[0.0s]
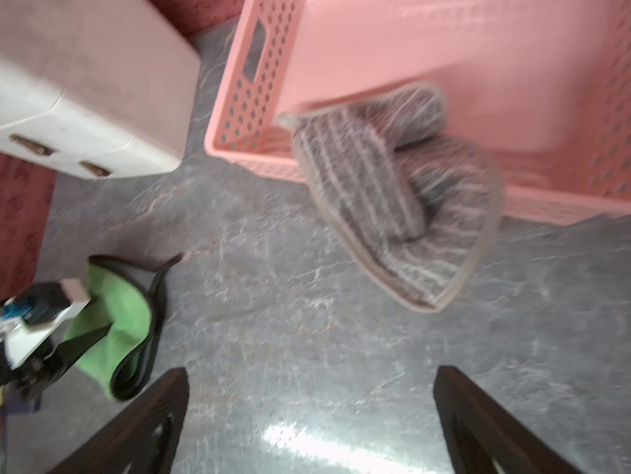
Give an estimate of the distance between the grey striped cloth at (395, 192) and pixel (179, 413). 16 centimeters
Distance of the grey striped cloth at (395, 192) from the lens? 18 centimeters
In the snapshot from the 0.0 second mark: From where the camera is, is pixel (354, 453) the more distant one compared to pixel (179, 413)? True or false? True
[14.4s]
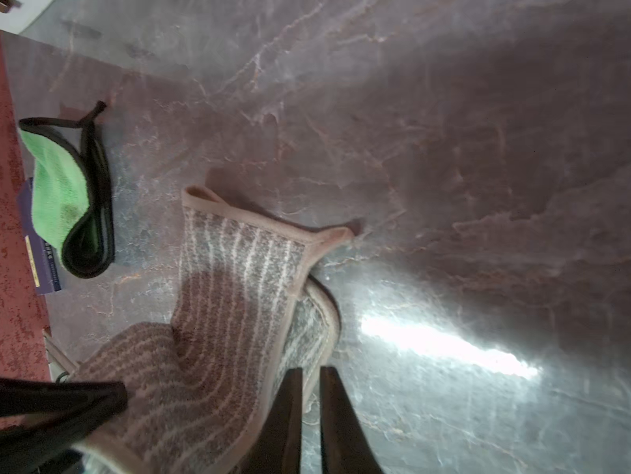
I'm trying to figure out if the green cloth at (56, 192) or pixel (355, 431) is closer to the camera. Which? Pixel (355, 431)
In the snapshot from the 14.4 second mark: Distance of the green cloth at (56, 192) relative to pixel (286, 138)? 34 centimeters
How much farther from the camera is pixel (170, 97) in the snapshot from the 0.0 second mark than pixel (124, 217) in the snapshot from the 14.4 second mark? 10 centimeters
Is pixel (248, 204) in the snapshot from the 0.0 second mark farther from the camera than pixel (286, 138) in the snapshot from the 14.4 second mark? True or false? True
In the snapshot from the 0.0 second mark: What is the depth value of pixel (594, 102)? 22 centimeters
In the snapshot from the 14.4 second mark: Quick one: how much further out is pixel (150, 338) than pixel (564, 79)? 8 centimeters
